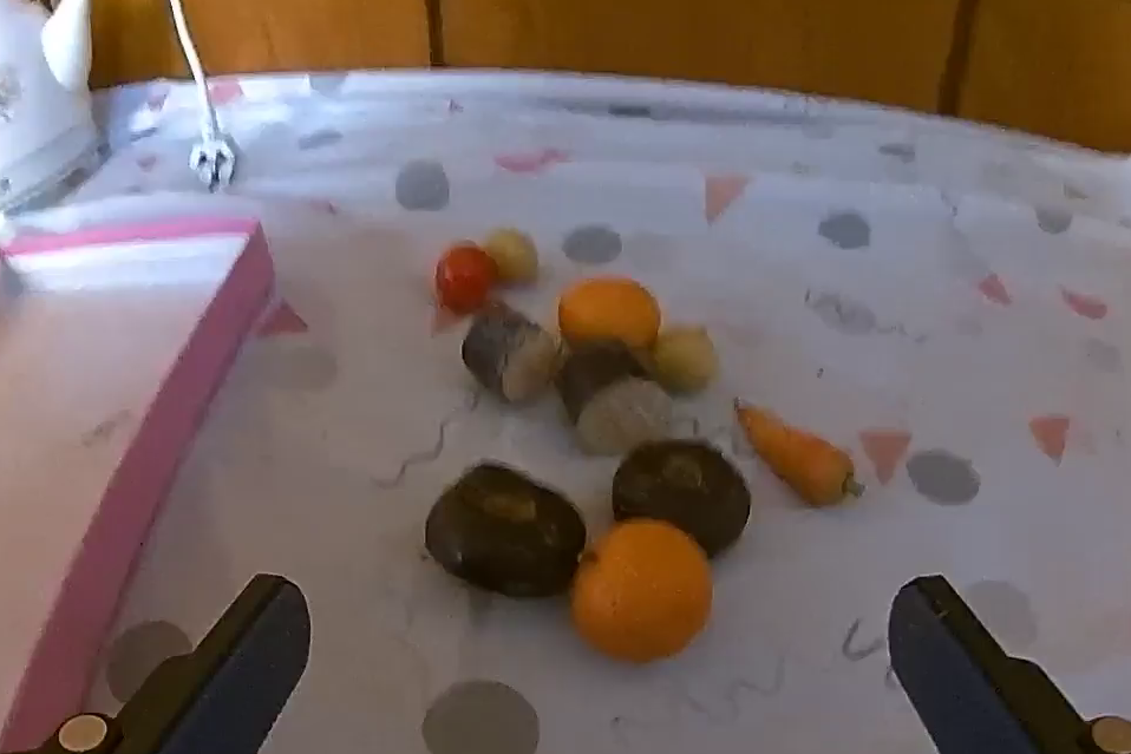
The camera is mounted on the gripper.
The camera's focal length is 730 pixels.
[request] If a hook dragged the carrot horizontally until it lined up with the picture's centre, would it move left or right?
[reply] left
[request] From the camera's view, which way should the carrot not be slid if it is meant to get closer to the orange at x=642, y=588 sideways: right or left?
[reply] right
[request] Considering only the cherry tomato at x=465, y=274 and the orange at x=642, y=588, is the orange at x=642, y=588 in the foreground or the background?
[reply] the foreground
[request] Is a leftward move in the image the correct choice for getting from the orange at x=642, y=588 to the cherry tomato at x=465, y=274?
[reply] yes
